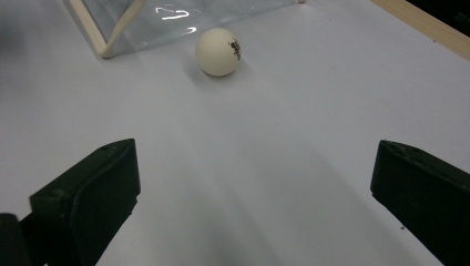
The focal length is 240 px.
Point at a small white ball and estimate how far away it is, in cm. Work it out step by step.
Location: (218, 51)
Endpoints: (218, 28), (218, 75)
Span in the image = 75 - 28 = 47 px
Real span: about 3.9 cm
Distance = focal length * real span / span in the image = 240 * 3.9 / 47 = 19.9 cm
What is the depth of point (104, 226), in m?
0.065
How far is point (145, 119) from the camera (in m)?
0.188
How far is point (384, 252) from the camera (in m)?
0.148
